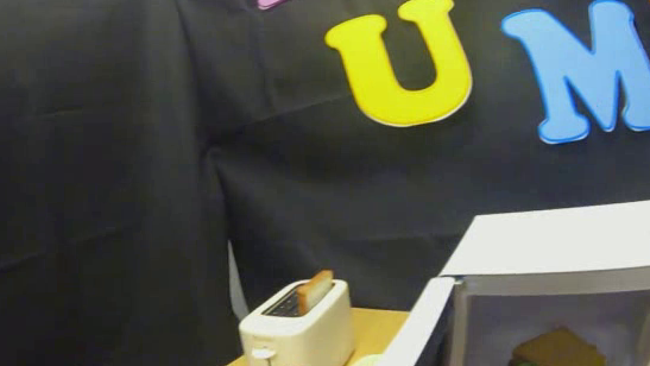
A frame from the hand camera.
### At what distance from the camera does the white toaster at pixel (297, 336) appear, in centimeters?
around 49.1 cm

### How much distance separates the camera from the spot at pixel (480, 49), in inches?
around 28.9 in

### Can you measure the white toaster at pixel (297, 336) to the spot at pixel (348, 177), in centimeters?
around 52.1 cm

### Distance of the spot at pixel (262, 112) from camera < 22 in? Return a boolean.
false

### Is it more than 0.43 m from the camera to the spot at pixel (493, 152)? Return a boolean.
true

